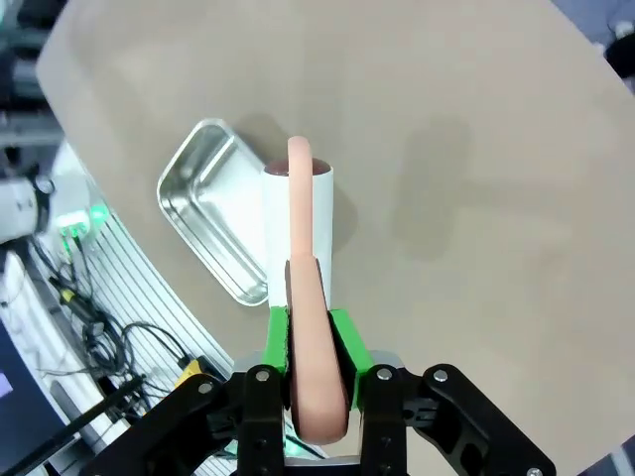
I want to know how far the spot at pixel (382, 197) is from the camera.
37.3 cm or so.

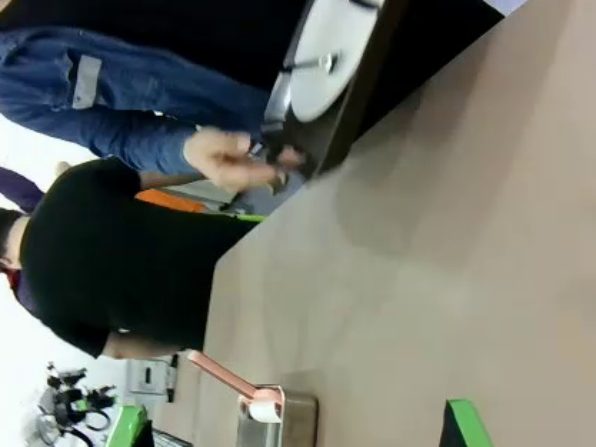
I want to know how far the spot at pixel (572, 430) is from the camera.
31.1 cm or so.

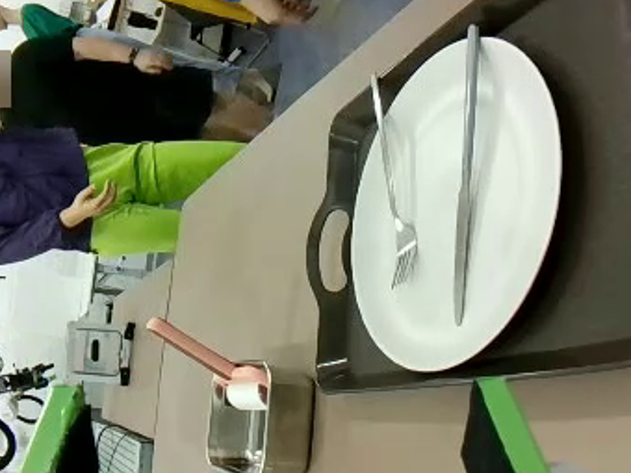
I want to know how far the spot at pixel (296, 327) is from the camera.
76.0 cm or so.

